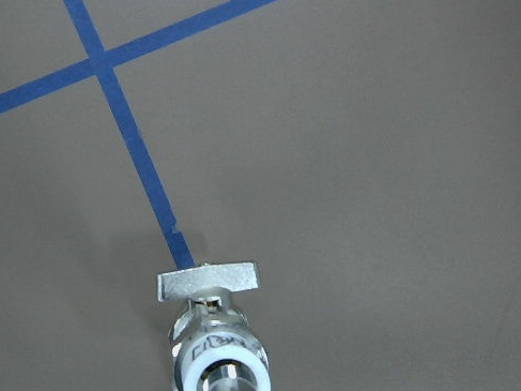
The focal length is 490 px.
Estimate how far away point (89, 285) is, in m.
0.277
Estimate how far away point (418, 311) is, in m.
0.288
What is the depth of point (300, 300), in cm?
28.4
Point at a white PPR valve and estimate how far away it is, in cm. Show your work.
Location: (218, 354)
Endpoints: (172, 352), (259, 342)
Apparent span = √((259 - 172)² + (352 - 342)²) = 88 px
Actual span ≈ 3.7 cm
Distance from the camera = focal length · actual span / apparent span = 490 · 3.7 / 88 = 20.6 cm
